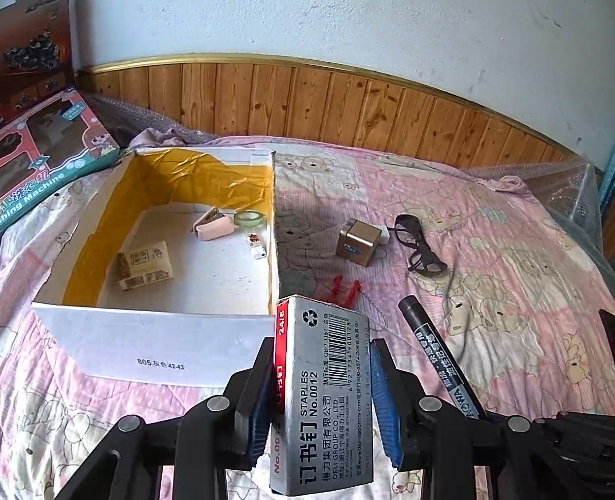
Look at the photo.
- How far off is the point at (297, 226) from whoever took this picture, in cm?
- That's 50.5cm.
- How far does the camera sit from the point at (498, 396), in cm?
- Roughly 29.8cm from the viewpoint.
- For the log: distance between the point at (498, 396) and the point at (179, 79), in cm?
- Estimated: 90.1cm.
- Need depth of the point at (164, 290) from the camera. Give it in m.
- 0.365m, roughly.
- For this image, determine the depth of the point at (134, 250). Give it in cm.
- 37.3cm, roughly.
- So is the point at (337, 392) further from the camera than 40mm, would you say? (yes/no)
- Yes
